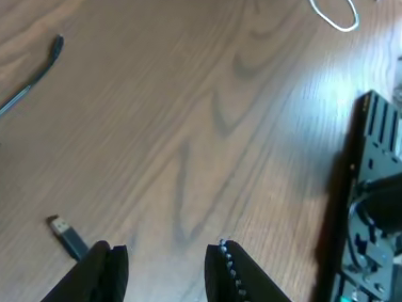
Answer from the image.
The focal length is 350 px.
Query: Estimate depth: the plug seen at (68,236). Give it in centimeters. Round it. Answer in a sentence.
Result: From the lens, the plug seen at (68,236) is about 28 centimeters away.
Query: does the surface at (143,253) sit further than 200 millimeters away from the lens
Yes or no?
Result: Yes.
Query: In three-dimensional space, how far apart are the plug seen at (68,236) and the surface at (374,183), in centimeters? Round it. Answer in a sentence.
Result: The Euclidean distance from the plug seen at (68,236) to the surface at (374,183) measures 34 centimeters.
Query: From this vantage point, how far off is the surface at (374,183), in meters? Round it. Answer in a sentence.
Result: The distance from the camera to the surface at (374,183) is 0.42 meters.
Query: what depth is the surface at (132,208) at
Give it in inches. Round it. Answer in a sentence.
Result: In camera coordinates, the surface at (132,208) has a depth of 13 inches.
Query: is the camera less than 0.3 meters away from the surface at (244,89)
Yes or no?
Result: No.
